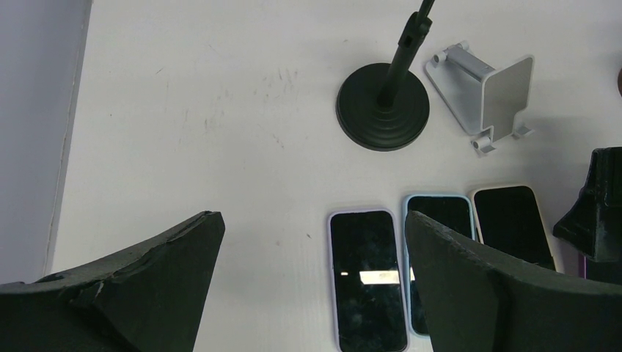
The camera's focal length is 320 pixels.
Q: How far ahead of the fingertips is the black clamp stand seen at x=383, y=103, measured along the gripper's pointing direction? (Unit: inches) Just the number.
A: 8.9
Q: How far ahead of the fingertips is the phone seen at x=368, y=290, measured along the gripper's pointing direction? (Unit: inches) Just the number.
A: 1.7
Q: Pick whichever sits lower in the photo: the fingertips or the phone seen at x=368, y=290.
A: the phone seen at x=368, y=290
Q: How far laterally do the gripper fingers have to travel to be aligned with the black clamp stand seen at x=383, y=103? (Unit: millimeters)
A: 79 to the right
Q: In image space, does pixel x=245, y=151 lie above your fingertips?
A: yes
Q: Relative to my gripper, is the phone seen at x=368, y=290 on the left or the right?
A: right
